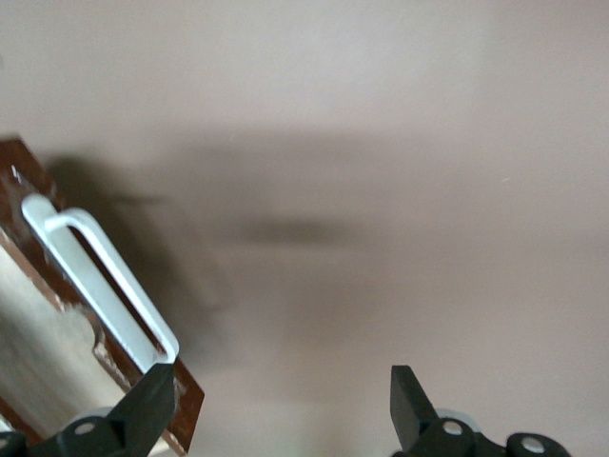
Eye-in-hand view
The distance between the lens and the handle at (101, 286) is 345 mm.
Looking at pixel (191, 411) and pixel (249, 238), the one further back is pixel (249, 238).
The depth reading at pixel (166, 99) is 420 mm.
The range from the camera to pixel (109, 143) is 440 mm.
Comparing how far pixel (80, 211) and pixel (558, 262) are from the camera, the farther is pixel (558, 262).
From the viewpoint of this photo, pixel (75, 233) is 344 mm away.
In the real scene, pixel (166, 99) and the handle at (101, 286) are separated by 219 mm, point to point.
